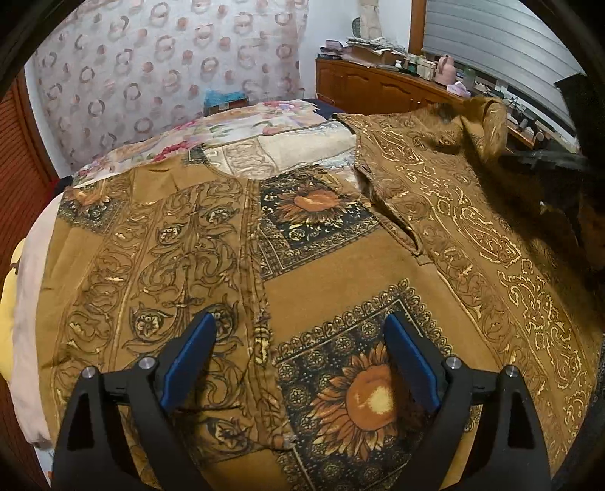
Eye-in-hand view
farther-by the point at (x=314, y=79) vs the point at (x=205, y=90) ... 0.34 m
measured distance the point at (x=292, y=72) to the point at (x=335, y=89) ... 0.41 m
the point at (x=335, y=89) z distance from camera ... 1.62 m
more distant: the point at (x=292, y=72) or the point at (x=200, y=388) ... The point at (x=292, y=72)
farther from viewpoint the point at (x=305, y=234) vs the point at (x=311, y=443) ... The point at (x=305, y=234)
